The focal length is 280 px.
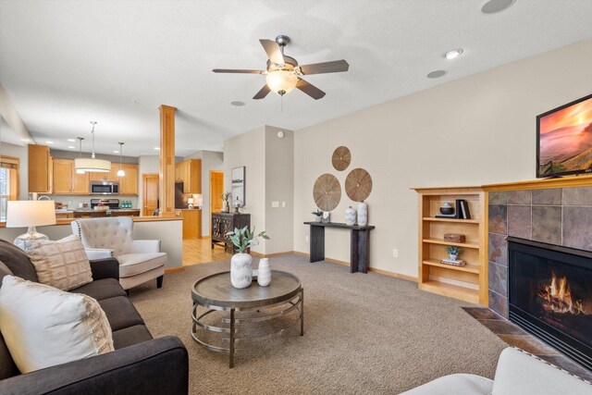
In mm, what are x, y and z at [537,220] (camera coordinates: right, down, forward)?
(2101, 201, 2436)

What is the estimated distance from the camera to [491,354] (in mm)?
2119

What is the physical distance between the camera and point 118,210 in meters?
7.45

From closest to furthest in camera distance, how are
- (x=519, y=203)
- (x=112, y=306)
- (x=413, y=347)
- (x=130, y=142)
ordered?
(x=112, y=306)
(x=413, y=347)
(x=519, y=203)
(x=130, y=142)

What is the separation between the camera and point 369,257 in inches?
180

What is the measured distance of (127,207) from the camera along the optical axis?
29.2 feet

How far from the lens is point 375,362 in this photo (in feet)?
6.63

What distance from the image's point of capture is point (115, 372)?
906mm

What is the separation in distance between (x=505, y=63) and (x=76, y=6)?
164 inches

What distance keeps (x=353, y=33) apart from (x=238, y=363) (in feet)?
9.51

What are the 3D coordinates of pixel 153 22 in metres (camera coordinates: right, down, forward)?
(-1.23, -1.50, 2.41)

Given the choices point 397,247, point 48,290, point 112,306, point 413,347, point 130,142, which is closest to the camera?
point 48,290

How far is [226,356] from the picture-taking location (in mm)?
2094

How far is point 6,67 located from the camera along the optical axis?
10.4 feet

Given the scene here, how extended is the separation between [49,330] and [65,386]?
0.24 meters

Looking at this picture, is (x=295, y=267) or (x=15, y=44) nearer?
(x=15, y=44)

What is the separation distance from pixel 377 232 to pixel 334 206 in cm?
102

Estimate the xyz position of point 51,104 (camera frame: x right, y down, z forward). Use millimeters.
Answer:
(-3871, -1464, 4438)

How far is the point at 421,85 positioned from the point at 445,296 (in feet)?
8.90

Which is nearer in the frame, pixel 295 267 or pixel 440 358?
pixel 440 358

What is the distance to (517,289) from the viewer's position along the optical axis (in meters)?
2.65

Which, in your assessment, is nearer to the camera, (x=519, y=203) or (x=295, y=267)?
(x=519, y=203)

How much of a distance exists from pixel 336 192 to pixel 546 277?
3.22 m
